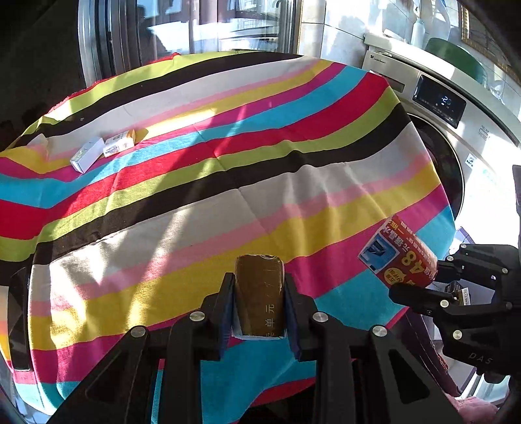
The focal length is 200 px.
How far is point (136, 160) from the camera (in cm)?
33.5
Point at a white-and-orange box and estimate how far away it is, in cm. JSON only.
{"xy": [119, 143], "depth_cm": 34.6}
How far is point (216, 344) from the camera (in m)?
0.067
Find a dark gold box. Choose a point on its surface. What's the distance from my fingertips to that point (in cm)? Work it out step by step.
Where the fingertips would meet: at (256, 275), depth ≈ 13.1 cm
Dark gold box: at (259, 293), depth ≈ 10.2 cm
Forward = object depth − fingertip depth = 10.2 − 13.1 = -2.9 cm
Right of the fingertips ≈ 0.2 cm
Down from the fingertips ≈ 0.2 cm
Total distance = √(forward² + right² + down²) = √((-2.9)² + 0.2² + 0.2²) = 2.9 cm
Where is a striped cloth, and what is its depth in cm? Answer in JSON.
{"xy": [195, 182], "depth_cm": 29.2}
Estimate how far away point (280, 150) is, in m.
0.353
